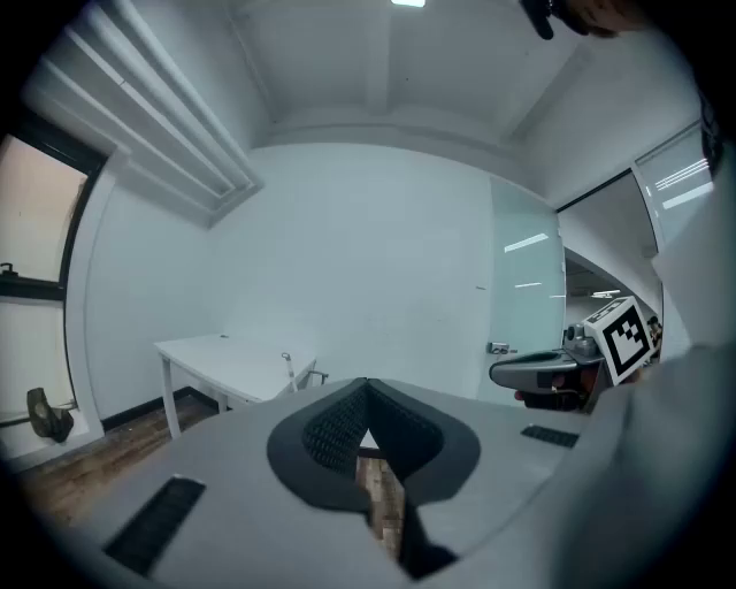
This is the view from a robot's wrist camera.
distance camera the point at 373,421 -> 97 mm
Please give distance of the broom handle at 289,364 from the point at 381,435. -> 770 mm
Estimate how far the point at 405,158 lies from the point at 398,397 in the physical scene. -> 1703 mm
